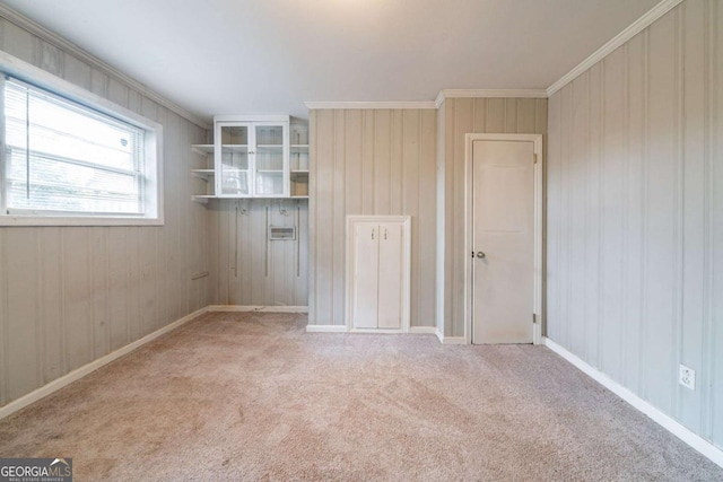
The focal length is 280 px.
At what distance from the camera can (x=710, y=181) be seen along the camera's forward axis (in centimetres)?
147

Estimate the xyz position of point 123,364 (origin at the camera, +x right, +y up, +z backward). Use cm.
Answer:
(-203, -105, -242)

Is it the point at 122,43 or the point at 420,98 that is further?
the point at 420,98

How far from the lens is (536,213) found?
2816mm

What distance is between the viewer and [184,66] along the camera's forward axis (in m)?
2.39

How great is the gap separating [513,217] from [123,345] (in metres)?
3.89

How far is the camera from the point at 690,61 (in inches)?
61.4

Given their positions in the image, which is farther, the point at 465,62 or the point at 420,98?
the point at 420,98

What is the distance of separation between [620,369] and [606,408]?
12.8 inches

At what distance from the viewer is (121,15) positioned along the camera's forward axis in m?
1.80

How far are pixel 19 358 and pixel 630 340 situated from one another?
4.03 meters

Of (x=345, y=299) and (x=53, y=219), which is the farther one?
(x=345, y=299)

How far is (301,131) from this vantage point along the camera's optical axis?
381 centimetres

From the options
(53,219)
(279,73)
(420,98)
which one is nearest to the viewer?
(53,219)

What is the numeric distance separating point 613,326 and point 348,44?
2.83 m

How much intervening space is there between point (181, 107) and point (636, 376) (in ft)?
15.8

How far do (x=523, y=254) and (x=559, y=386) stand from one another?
3.95ft

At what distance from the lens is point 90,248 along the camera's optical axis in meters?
2.31

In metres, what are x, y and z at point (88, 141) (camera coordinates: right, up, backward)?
(-2.31, 0.84, -2.40)

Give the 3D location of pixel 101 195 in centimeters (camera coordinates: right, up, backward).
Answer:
(-230, 40, -251)

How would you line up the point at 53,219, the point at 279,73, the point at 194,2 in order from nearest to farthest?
the point at 194,2 < the point at 53,219 < the point at 279,73

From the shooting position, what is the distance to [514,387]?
208 centimetres

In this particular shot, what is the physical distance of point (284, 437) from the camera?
1575 millimetres
